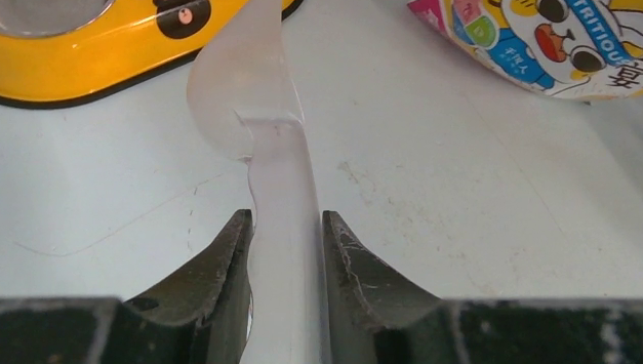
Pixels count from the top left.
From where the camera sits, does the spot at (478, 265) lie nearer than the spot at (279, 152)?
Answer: no
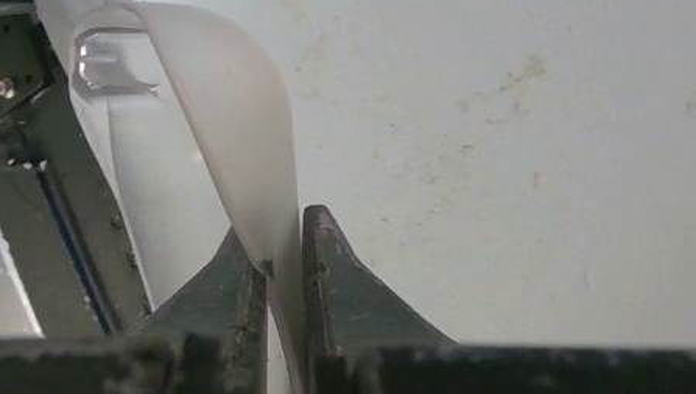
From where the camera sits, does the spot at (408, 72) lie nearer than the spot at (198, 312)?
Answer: no
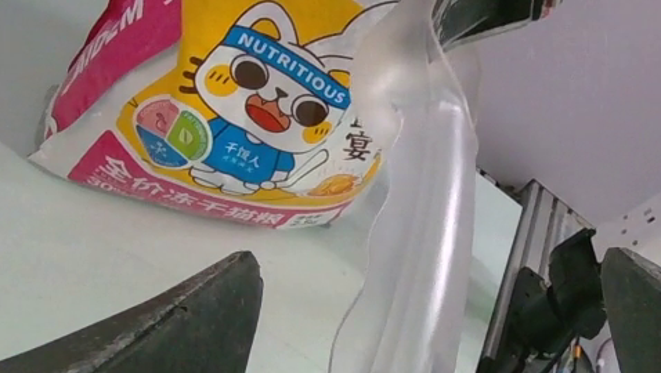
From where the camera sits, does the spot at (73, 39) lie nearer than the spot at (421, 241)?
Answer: no
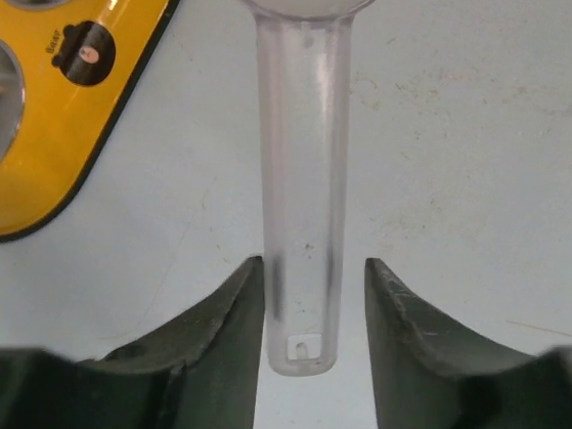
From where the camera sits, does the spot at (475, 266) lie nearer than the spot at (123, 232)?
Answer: yes
